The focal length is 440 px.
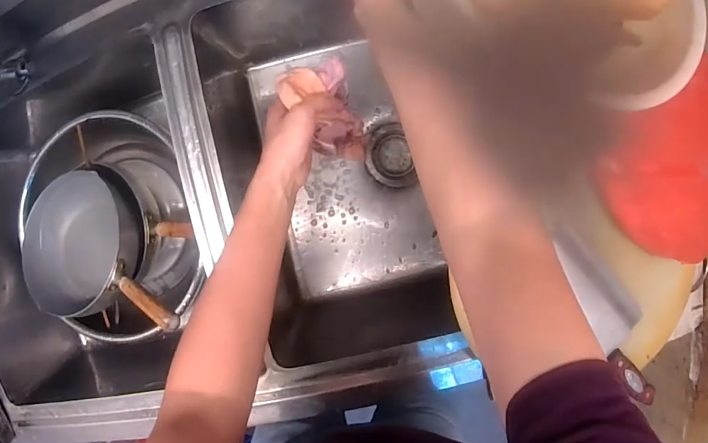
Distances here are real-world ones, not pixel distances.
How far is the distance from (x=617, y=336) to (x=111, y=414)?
0.689 metres

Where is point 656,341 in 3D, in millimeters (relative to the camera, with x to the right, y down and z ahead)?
(402, 147, 460)

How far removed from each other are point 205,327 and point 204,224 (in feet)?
0.557

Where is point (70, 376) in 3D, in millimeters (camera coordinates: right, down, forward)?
(-567, 294, 695)

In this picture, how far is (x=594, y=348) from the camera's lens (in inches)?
8.90

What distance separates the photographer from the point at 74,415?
1.678ft

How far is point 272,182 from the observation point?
394 mm

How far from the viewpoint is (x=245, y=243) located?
0.375 m

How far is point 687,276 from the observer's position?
1.476 ft

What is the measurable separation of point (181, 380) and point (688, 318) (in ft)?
2.052

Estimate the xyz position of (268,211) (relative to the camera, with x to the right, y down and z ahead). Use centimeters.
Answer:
(-7.6, -0.9, 38.9)

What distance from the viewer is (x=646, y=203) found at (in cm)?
39.3

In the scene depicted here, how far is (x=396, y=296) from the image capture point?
0.772 m

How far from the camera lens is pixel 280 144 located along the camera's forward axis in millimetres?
395

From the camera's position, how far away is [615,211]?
1.349ft
